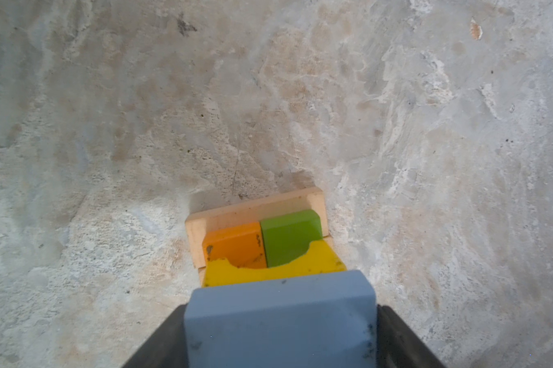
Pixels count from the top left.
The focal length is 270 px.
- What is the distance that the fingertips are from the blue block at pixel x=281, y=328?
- around 0.5 cm
